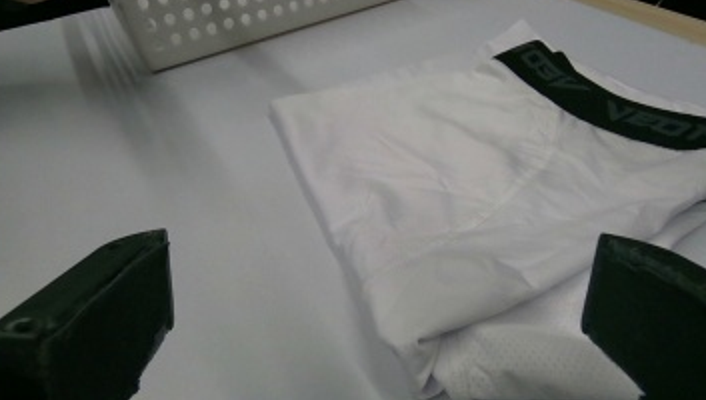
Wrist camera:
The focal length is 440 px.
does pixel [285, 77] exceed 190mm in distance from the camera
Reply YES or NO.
YES
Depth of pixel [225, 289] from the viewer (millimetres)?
203mm
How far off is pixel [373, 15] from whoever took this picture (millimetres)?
415mm
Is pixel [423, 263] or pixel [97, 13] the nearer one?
Pixel [423, 263]
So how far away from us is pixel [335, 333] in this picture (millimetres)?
185mm
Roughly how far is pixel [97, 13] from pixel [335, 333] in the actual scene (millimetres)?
448mm
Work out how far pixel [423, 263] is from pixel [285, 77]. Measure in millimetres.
213mm
